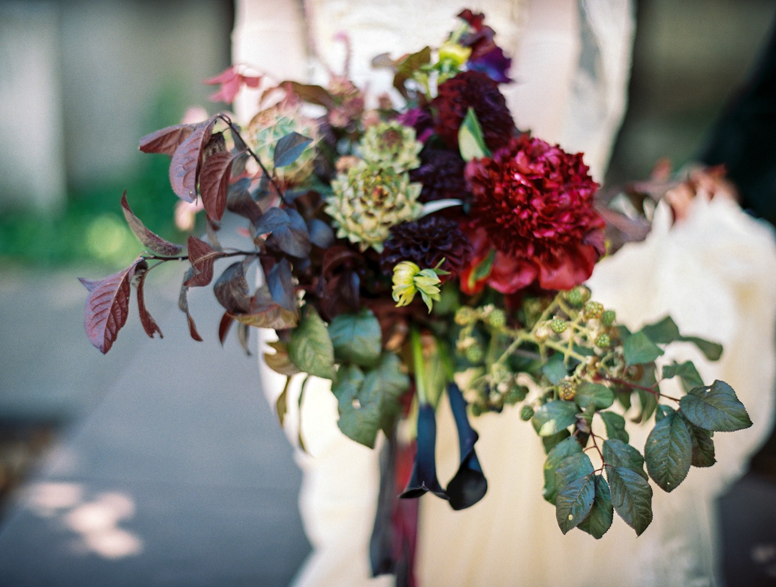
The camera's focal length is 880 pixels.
Can you measure the deep red peony located at x=532, y=218 to the textured green leaf located at x=369, y=398? Give it in cm.
About 18.5 centimetres
The deep red peony — depth? Give it in cm.
About 64.3 centimetres
Find the depth of the dark calla lily located at x=470, y=464. Give it in cm.
About 67.5 centimetres
